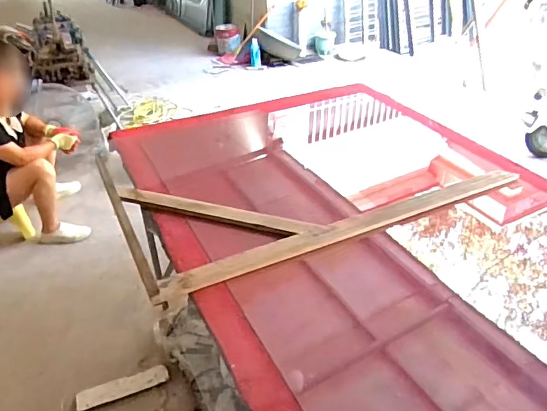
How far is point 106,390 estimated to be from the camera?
1.704 meters

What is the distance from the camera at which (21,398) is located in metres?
1.665

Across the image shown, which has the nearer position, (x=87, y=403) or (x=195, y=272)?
(x=195, y=272)

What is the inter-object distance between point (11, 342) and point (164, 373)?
60.8cm

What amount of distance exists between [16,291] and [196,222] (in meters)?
1.428

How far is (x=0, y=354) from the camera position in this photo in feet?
5.721

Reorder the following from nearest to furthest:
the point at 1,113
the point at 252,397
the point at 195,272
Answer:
the point at 252,397
the point at 195,272
the point at 1,113

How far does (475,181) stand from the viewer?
5.349 feet

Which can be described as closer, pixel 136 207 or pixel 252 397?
pixel 252 397

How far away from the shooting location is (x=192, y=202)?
52.29 inches

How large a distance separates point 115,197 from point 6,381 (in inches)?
36.05

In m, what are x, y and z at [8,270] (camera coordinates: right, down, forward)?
(-1.335, 0.328, 2.297)

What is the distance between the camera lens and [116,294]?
2.295 m

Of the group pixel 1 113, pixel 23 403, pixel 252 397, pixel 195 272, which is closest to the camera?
pixel 252 397

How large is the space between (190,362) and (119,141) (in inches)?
33.12

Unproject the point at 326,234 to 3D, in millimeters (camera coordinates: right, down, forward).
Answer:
(146, 80, 1250)

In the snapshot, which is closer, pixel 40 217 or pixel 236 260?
pixel 236 260

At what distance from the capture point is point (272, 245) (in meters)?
1.185

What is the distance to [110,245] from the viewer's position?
2.509 metres

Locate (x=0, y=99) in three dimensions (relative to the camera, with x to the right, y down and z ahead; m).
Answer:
(-1.327, -0.514, 2.222)

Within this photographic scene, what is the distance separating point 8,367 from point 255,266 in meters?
1.211

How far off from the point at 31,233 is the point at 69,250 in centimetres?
21.8

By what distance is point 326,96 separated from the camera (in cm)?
236.0
